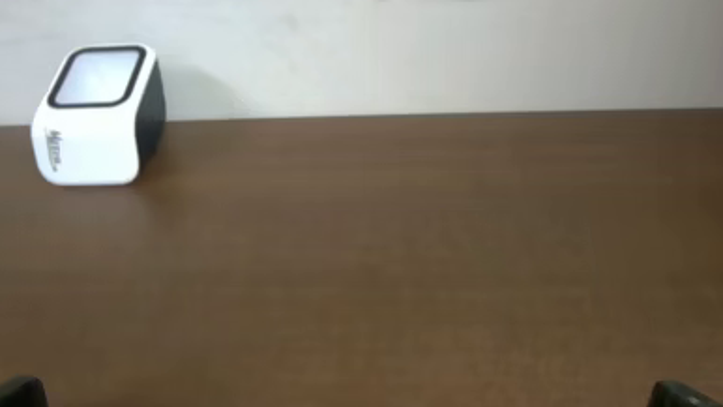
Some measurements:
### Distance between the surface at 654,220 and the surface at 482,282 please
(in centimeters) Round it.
Approximately 15 centimeters.

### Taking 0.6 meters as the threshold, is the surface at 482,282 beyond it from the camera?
No

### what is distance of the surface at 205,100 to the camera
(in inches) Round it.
Somewhere near 25 inches.

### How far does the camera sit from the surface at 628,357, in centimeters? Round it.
34 centimeters.

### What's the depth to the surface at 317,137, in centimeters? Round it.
The depth is 59 centimeters.

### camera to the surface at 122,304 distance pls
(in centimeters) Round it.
38 centimeters, roughly.

